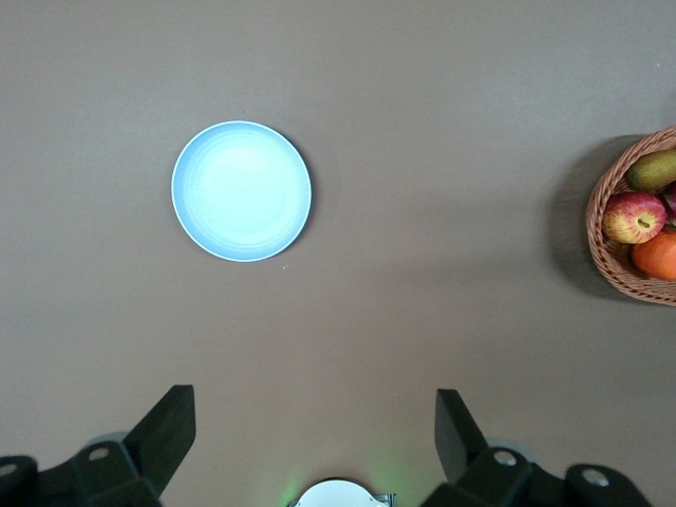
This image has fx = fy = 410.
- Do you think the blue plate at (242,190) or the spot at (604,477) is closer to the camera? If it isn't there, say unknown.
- The spot at (604,477)
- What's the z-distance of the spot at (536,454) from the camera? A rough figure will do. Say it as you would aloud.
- Twenty-eight inches
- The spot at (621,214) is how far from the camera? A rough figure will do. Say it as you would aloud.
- Twenty-one inches
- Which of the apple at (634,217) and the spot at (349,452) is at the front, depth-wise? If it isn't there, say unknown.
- The apple at (634,217)
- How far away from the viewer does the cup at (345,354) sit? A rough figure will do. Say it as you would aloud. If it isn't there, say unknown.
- unknown
